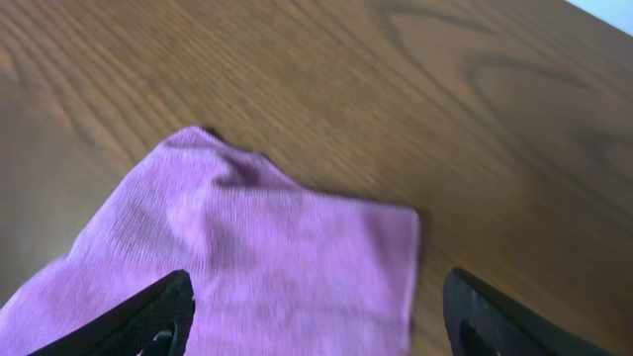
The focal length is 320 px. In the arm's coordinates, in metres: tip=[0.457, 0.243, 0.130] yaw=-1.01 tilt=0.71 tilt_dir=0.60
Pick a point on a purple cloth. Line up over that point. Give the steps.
Purple cloth: at (295, 255)
Spot straight below the gripper: (319, 279)
Gap right in the picture ≈ -0.017 m
Gap up in the picture ≈ 0.016 m
Picture right, in the arm's axes = (cos(yaw), sin(yaw)) = (cos(-1.01), sin(-1.01)) = (0.532, -0.847)
Picture up, in the arm's axes = (-sin(yaw), cos(yaw)) = (0.847, 0.532)
Move = gap right * picture right + gap up * picture up = -0.017 * (0.532, -0.847) + 0.016 * (0.847, 0.532) = (0.005, 0.023) m
Goal = tip + move = (0.457, 0.243) + (0.005, 0.023) = (0.462, 0.266) m
Length of the move = sqrt(0.005^2 + 0.023^2) = 0.024 m
Already lined up (within 0.02 m)? 0.024 >= 0.02, so no
